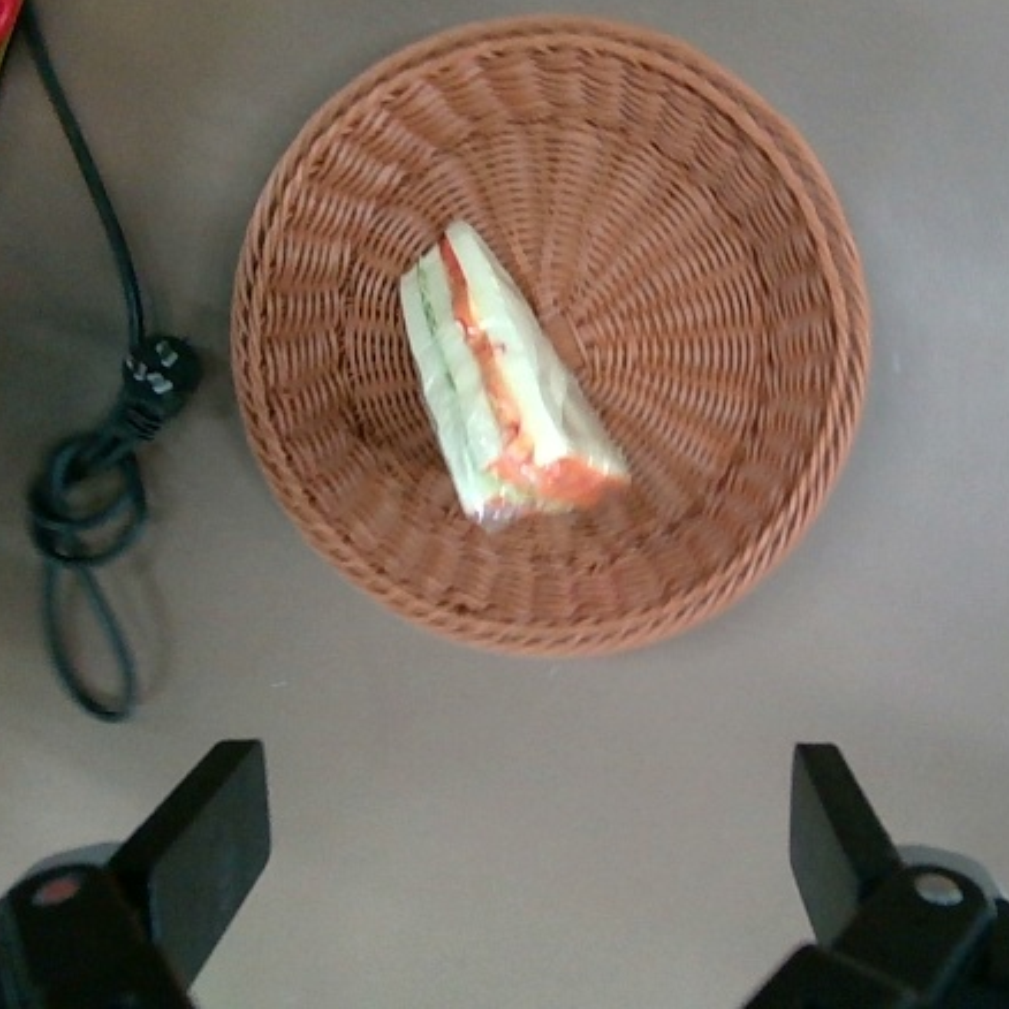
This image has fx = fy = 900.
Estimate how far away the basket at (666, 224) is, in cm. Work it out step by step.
Real span ≈ 29.0 cm
Opposite edges: (550, 19), (550, 653)
Span in the image = 653 - 19 = 634 px
Depth = focal length * real span / span in the image = 900 * 29.0 / 634 = 41.2 cm
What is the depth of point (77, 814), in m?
0.534
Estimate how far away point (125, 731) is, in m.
0.521
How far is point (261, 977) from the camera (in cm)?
55.5
